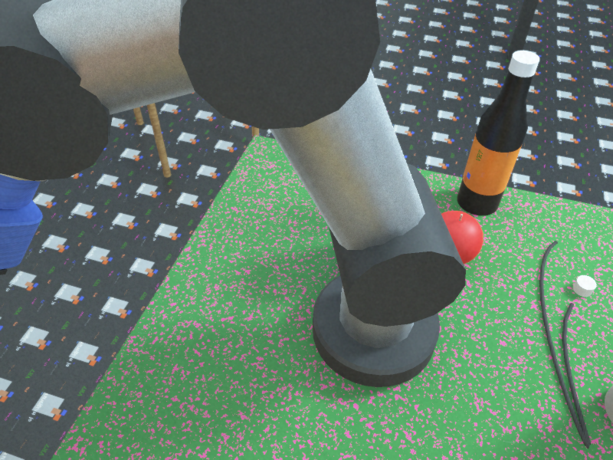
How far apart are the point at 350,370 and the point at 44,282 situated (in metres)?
1.468

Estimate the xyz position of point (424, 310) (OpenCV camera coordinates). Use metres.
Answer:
(0.111, 0.075, 0.507)

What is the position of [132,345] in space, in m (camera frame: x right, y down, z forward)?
(-0.201, 0.133, 0.622)

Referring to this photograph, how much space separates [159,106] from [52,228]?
789 mm

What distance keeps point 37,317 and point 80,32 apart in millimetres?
1527

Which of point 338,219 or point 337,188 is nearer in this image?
point 337,188

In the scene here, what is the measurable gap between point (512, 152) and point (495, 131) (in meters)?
0.041

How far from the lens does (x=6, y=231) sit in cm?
43.0

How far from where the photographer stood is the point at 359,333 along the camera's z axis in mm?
575

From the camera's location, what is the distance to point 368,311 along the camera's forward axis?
495mm

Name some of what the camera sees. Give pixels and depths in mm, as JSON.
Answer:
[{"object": "bottle", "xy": [498, 139], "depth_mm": 675}]

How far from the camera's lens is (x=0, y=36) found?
33.7 centimetres

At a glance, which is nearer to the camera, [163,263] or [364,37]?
[364,37]

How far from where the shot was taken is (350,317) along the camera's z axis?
0.570 m

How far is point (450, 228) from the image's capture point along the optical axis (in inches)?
26.28

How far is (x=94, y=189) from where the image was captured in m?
2.040

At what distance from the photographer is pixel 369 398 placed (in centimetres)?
58.1

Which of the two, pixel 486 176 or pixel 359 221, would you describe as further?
pixel 486 176
